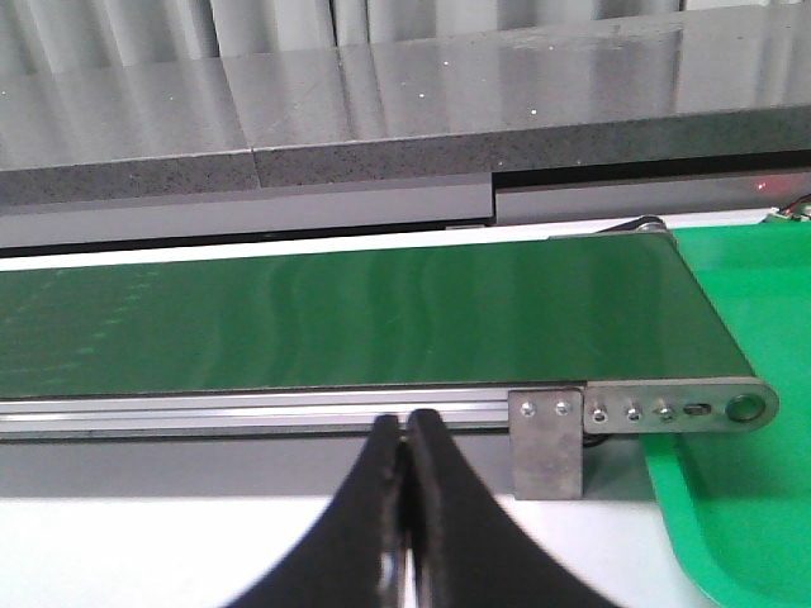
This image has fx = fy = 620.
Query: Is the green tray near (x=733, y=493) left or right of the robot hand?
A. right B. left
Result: A.
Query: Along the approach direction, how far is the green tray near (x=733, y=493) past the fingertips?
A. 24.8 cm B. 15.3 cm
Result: B.
